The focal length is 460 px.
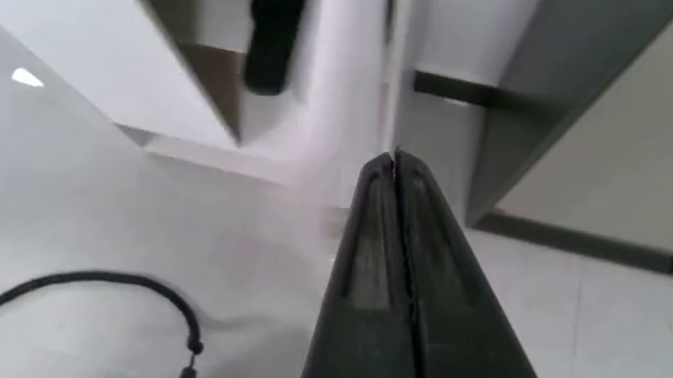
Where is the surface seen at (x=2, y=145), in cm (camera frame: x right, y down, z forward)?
(-74.8, -9.8, 106.5)

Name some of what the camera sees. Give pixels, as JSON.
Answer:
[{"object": "black cable", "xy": [83, 277]}]

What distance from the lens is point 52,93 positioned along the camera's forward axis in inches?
43.34

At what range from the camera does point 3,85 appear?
1117mm

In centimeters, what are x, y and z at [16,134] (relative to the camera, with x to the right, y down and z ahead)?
(-72.3, -12.4, 107.2)

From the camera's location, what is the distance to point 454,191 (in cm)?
107.7

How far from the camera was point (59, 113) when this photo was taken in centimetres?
108.2

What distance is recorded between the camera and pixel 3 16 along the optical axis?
629 millimetres

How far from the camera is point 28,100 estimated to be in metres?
1.099

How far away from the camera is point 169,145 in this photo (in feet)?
3.433

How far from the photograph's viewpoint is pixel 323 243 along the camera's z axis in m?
0.965
